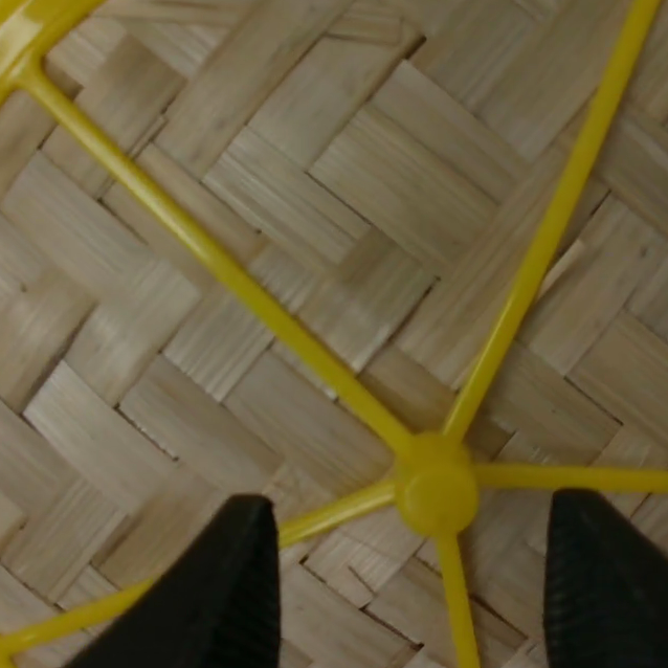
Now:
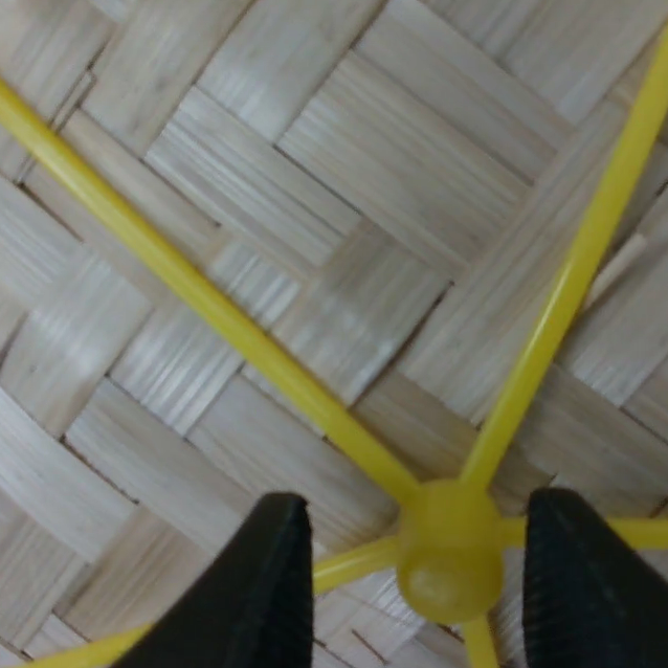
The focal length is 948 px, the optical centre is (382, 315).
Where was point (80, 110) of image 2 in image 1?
[152, 143]
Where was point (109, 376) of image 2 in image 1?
[162, 353]
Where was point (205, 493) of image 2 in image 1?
[235, 450]
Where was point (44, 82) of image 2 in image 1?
[125, 121]
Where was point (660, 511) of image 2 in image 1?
[593, 461]
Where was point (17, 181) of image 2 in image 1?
[96, 197]
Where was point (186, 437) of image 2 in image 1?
[222, 402]
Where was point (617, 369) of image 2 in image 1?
[562, 346]
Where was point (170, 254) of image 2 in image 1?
[219, 254]
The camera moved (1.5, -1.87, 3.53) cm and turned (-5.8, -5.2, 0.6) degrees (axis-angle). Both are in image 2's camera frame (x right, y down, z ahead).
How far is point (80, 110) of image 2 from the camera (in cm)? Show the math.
In image 1: (152, 143)
Lens distortion: small
With the camera's turn undone = (152, 143) rotated by (5.8, 5.2, -0.6) degrees = (235, 48)
Parallax in x = 235 - 80 = 155 px
Pixels from centre = 235 - 382 = -147 px
Depth = (focal length * move right - pixels from centre * move ahead) / parallax = (948 * 1.5 - (-147) * 3.53) / 155 = (1422 - (-518.91)) / 155 = 1940.91 / 155 = 12.5 cm
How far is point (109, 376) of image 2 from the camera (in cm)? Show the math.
In image 1: (162, 353)
Lens distortion: small
With the camera's turn undone = (162, 353) rotated by (5.8, 5.2, -0.6) degrees = (251, 259)
Parallax in x = 251 - 109 = 142 px
Pixels from centre = 251 - 382 = -131 px
Depth = (focal length * move right - pixels from centre * move ahead) / parallax = (948 * 1.5 - (-131) * 3.53) / 142 = (1422 - (-462.43)) / 142 = 1884.43 / 142 = 13.3 cm
